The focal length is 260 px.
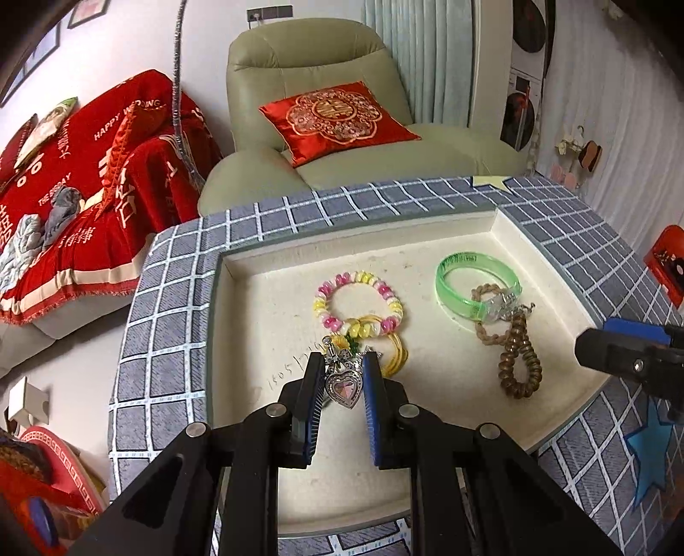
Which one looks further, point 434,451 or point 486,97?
point 486,97

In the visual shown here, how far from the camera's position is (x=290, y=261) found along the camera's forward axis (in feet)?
0.770

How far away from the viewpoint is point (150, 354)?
17.7 centimetres

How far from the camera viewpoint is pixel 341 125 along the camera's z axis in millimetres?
689

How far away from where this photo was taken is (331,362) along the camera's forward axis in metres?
0.134

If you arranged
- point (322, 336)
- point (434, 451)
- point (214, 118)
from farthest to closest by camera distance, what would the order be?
point (214, 118) > point (322, 336) > point (434, 451)

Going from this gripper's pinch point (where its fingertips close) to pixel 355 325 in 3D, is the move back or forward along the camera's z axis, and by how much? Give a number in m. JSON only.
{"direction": "forward", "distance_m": 0.044}

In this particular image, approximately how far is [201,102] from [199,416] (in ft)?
5.029

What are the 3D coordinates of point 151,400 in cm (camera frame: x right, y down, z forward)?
(-15.0, 8.4, 15.2)

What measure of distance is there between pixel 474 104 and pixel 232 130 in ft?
3.442

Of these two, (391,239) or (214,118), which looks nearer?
(391,239)

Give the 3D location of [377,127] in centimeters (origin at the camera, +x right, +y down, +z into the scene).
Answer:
(10.2, -52.4, 71.5)

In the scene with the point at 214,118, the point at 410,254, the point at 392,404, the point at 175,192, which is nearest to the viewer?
the point at 392,404

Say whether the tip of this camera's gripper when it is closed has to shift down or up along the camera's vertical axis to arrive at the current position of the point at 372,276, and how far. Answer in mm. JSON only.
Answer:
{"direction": "up", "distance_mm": 48}

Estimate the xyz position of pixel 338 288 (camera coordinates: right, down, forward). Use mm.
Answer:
(-5, -3, 218)

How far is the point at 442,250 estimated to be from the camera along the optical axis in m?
0.248

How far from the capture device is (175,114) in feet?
1.493

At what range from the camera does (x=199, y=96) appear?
0.955 m

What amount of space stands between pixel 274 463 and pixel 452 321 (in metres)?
0.168

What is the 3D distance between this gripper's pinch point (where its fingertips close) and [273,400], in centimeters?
6.4

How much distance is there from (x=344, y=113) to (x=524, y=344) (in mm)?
828

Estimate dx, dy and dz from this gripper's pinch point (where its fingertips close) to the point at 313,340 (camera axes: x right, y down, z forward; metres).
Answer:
(-0.023, 0.000, 0.057)

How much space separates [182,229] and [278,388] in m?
0.262

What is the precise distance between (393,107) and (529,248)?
1.062 meters

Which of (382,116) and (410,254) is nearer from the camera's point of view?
(410,254)

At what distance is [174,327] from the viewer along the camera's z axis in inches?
7.80

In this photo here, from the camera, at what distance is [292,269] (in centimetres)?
23.7
